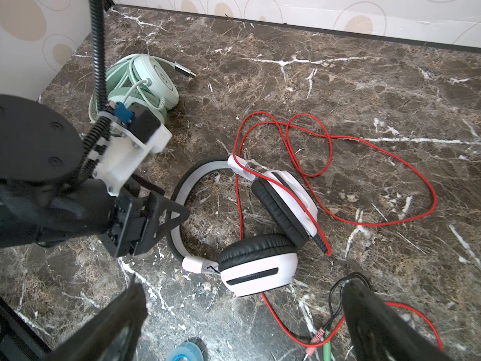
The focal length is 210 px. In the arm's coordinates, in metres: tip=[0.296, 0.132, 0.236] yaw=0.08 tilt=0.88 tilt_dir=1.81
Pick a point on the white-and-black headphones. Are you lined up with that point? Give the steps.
White-and-black headphones: pixel (257, 270)
Where the gripper would land if it went straight down: (268, 278)
Error right in the picture ≈ -0.011 m
Error up in the picture ≈ 0.007 m
Picture right, in the arm's axes = (cos(yaw), sin(yaw)) = (cos(0.08), sin(0.08)) = (0.997, 0.080)
Picture up, in the arm's axes = (-sin(yaw), cos(yaw)) = (-0.080, 0.997)
Move = error right × picture right + error up × picture up = -0.011 × (0.997, 0.080) + 0.007 × (-0.080, 0.997) = (-0.012, 0.006) m
Goal = tip + move = (0.296, 0.132) + (-0.012, 0.006) = (0.284, 0.138) m
Distance to move = √((-0.012)² + 0.006²) = 0.013 m
Lined up (within 0.02 m)? 0.013 < 0.02, so yes
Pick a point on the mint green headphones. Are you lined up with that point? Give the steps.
Mint green headphones: pixel (146, 80)
Where the gripper would land if it went straight down: (268, 278)
Error right in the picture ≈ -0.195 m
Error up in the picture ≈ 0.288 m
Picture right, in the arm's axes = (cos(yaw), sin(yaw)) = (cos(0.08), sin(0.08)) = (0.997, 0.080)
Picture up, in the arm's axes = (-sin(yaw), cos(yaw)) = (-0.080, 0.997)
Move = error right × picture right + error up × picture up = -0.195 × (0.997, 0.080) + 0.288 × (-0.080, 0.997) = (-0.217, 0.272) m
Goal = tip + move = (0.296, 0.132) + (-0.217, 0.272) = (0.079, 0.404) m
Distance to move = √((-0.217)² + 0.272²) = 0.348 m
Lined up (within 0.02 m)? 0.348 ≥ 0.02, so no
